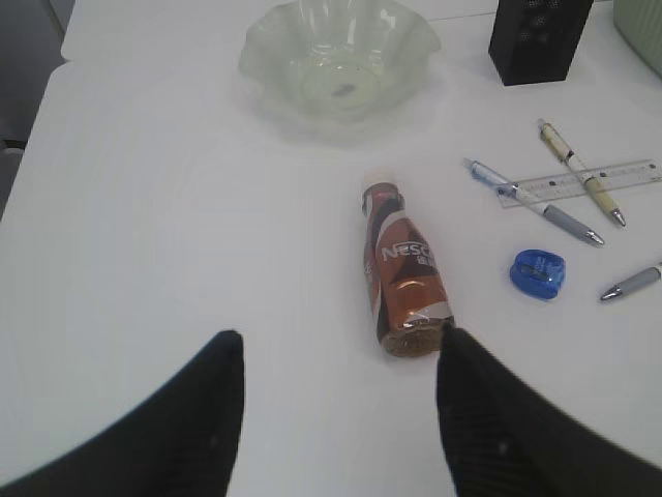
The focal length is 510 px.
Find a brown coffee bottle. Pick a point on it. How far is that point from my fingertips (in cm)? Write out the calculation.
Where the fingertips would meet: at (341, 365), depth ≈ 12.0 cm
Brown coffee bottle: at (408, 294), depth ≈ 36.5 cm
Forward = object depth − fingertip depth = 36.5 − 12.0 = 24.5 cm
Right of the fingertips ≈ 5.2 cm
Down from the fingertips ≈ 1.4 cm
Straight-line distance = √(forward² + right² + down²) = √(24.5² + 5.2² + 1.4²) = 25.1 cm
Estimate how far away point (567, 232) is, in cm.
46.0
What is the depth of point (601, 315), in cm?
41.0
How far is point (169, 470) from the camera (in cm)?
7.1
